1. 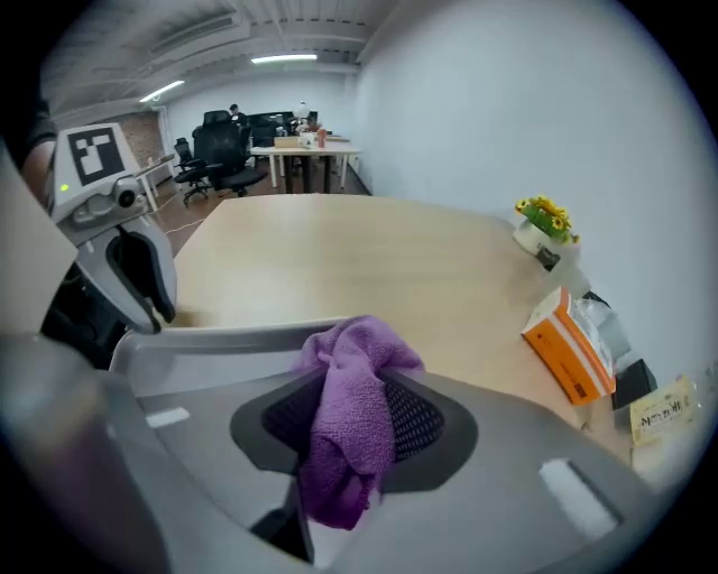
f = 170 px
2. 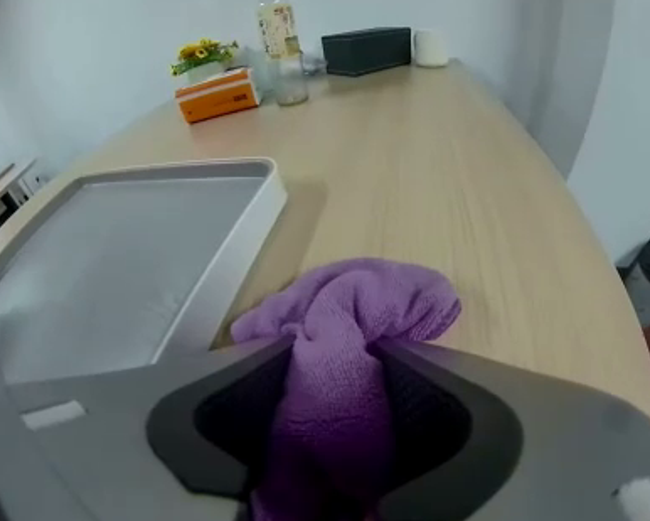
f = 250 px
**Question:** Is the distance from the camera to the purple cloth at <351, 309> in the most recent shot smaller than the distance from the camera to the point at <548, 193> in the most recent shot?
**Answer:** yes

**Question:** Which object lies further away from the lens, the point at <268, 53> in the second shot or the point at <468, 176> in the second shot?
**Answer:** the point at <268, 53> in the second shot

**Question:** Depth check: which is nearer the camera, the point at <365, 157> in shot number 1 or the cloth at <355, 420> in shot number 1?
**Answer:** the cloth at <355, 420> in shot number 1

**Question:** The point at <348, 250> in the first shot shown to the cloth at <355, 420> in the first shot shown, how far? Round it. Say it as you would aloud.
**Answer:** twenty-one centimetres

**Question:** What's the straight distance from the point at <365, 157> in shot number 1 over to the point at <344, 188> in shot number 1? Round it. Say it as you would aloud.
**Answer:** sixty-one centimetres

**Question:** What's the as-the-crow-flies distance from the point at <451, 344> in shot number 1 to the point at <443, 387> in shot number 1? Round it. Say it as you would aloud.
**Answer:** twelve centimetres

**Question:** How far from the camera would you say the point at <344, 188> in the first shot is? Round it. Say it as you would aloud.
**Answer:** two hundred fifty-four centimetres

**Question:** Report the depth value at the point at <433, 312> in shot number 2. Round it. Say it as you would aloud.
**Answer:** eleven centimetres

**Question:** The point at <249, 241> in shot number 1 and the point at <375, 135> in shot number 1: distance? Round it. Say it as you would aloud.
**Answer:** two hundred fifty-two centimetres

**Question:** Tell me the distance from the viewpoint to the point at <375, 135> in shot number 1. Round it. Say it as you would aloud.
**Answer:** one hundred eighty-one centimetres

